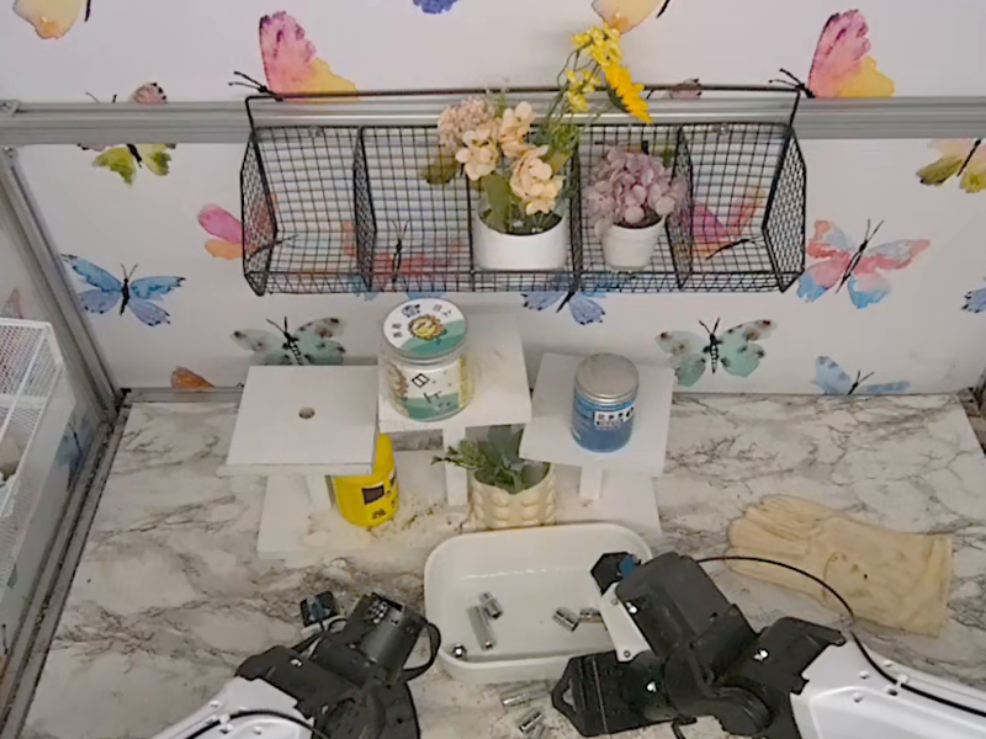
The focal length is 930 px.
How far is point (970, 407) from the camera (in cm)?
125.1
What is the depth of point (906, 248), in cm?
111.2
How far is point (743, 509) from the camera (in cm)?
111.5
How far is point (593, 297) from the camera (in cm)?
117.0
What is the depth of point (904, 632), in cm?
100.5
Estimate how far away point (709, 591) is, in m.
0.675
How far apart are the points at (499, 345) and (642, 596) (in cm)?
38.1
